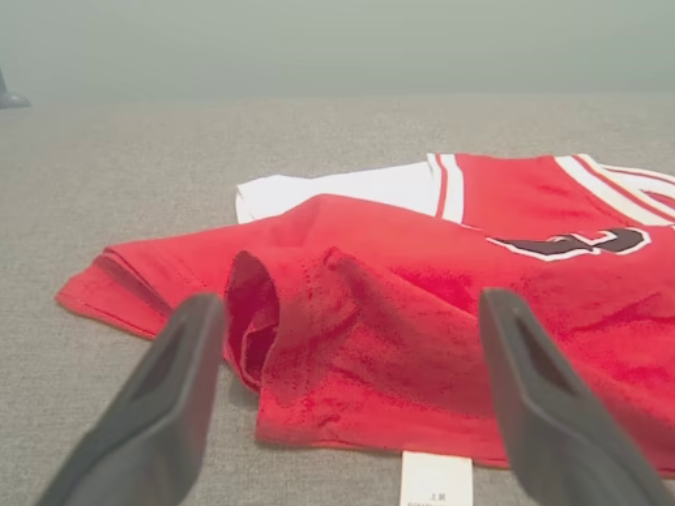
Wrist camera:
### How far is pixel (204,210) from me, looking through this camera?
371 mm or so.

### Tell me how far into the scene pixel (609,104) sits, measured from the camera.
Looks like 498 mm.

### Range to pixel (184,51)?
The camera is 817 mm from pixel (184,51).

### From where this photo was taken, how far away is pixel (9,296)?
It's about 317 mm away.

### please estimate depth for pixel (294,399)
246 mm.

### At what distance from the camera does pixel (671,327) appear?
I'd say 268 mm.

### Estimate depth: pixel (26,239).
Depth: 354 mm.

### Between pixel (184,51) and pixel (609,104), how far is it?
Roughly 532 mm in a straight line.

